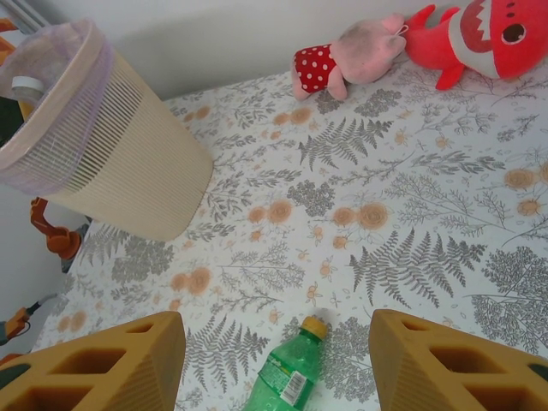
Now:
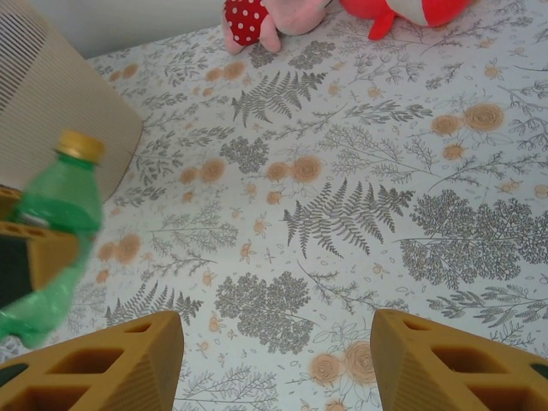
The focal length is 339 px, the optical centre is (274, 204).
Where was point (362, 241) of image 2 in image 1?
[431, 293]
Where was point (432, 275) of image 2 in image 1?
[508, 335]
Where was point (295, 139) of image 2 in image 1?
[361, 186]
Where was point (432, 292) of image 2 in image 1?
hidden
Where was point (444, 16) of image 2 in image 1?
[518, 70]
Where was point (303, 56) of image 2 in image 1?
[369, 103]
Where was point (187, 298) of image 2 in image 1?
[255, 334]
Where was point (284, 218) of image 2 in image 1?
[350, 264]
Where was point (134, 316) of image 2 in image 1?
[204, 347]
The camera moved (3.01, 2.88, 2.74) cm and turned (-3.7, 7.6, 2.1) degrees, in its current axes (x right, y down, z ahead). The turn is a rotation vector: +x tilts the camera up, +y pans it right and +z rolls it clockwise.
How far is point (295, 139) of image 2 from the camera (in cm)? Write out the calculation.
Match in image 1: (361, 186)
Lens distortion: small
With the camera's turn undone = (361, 186) rotated by (3.7, -7.6, -2.1) degrees = (314, 162)
Disparity in y = 162 - 139 = 23 px
Pixels from centre = 162 - 204 = -42 px
Depth = (focal length * move down - pixels from centre * move ahead) / disparity = (339 * 2.88 - (-42) * 2.74) / 23 = (976.32 - (-115.08)) / 23 = 1091.4 / 23 = 47.5 cm
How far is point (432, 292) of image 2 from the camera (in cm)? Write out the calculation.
Match in image 1: hidden, so can't triangulate
Depth by eye ~ 33.6 cm
